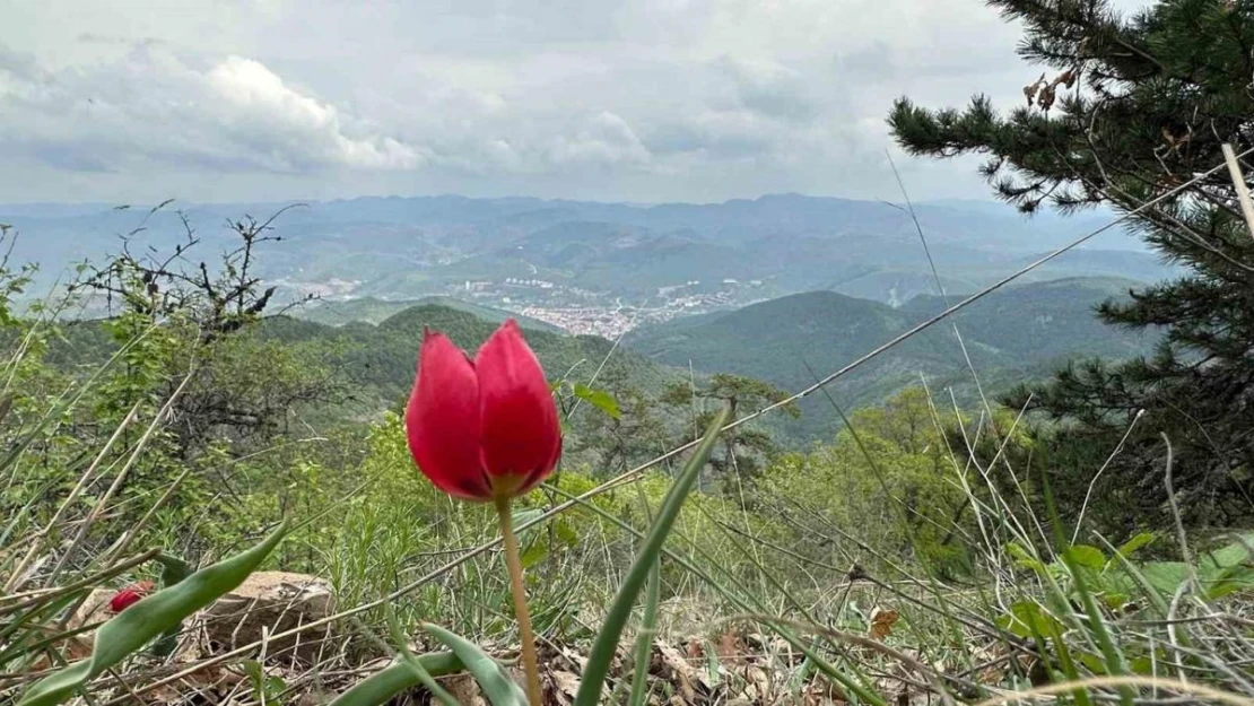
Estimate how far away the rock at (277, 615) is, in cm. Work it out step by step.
Edge pixels: (203, 612), (332, 611)
Real size ≈ 8.7 cm
Size in the image = √((332 − 203)² + (612 − 611)²) = 129 px
Focal length ≈ 680 px
Distance from the camera = focal length × real size ÷ size in the image = 680 × 8.7 ÷ 129 = 45.9 cm
